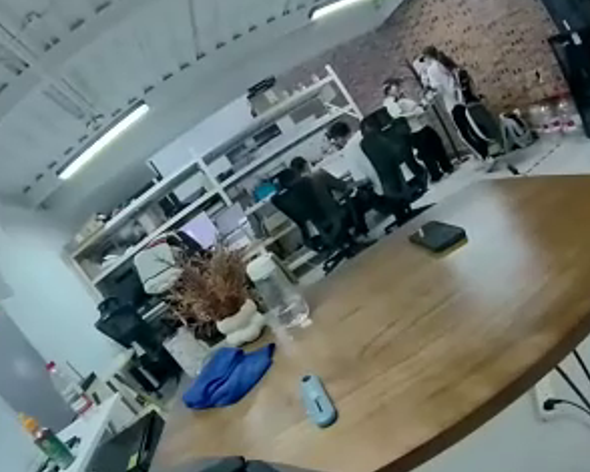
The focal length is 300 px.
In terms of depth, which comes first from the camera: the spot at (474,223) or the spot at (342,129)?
spot at (474,223)
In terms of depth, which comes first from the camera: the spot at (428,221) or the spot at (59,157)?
spot at (428,221)
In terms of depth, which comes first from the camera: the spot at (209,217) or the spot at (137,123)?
spot at (209,217)
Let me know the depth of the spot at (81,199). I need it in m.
3.40
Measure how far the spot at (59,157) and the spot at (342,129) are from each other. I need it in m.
3.30
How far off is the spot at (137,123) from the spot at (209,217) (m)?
1.71
